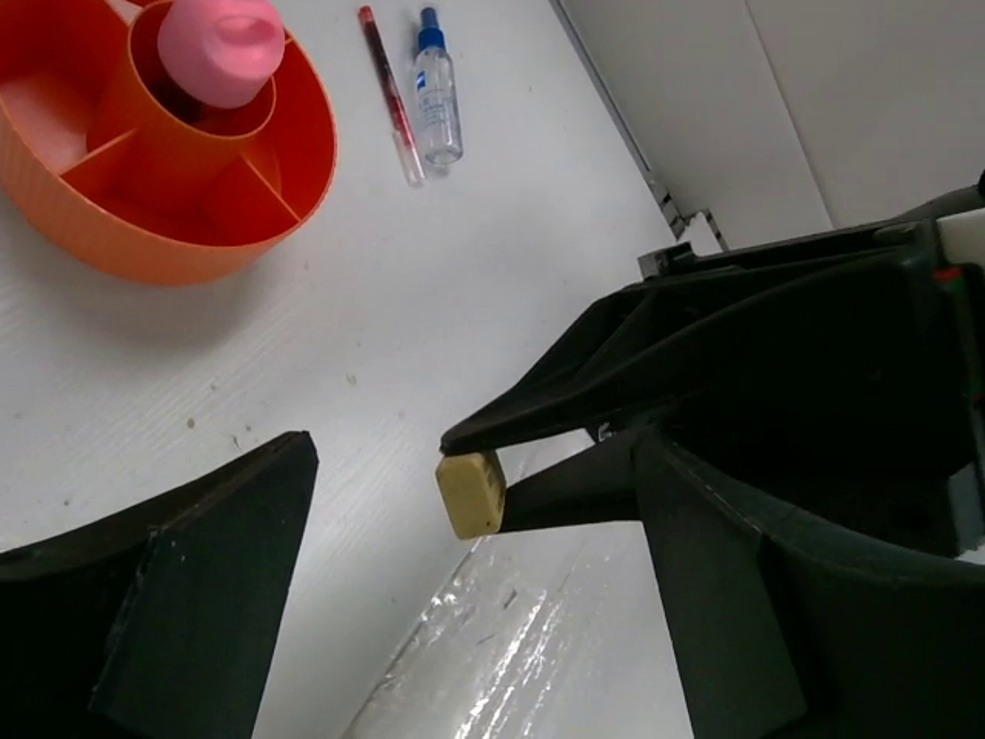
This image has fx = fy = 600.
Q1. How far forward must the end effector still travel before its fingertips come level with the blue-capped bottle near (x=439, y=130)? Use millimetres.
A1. Approximately 372 mm

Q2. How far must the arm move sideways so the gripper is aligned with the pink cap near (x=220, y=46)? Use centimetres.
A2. Left 9.9 cm

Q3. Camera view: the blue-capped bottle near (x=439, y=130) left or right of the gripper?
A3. Left

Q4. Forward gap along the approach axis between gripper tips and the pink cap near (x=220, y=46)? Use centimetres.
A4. Approximately 16.2 cm

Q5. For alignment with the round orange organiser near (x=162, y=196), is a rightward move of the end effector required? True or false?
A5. False

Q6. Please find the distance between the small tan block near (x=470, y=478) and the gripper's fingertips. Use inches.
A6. Approximately 0.7 in

